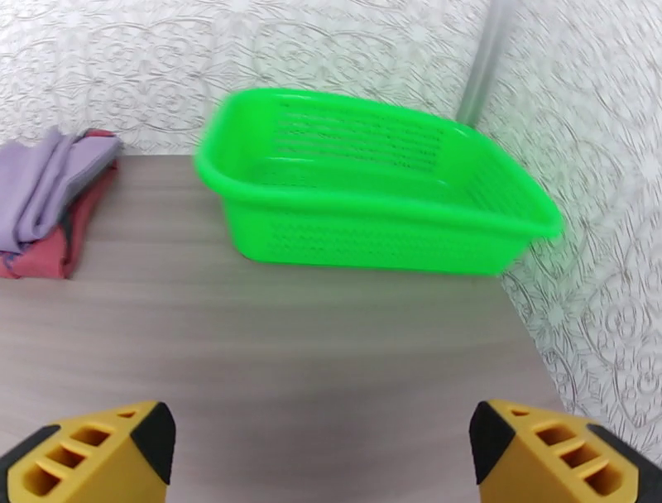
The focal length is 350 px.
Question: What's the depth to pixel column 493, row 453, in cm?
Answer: Approximately 7.7 centimeters

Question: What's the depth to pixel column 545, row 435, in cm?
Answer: Approximately 7.2 centimeters

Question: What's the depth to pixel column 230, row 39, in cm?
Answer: Approximately 36.5 centimeters

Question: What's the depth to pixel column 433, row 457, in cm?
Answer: Approximately 19.9 centimeters

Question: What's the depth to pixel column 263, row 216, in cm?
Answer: Approximately 25.7 centimeters

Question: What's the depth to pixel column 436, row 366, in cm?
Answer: Approximately 26.0 centimeters

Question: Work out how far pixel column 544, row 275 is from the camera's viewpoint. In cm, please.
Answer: Approximately 36.3 centimeters

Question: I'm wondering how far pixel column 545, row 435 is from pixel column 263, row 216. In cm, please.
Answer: Approximately 22.9 centimeters

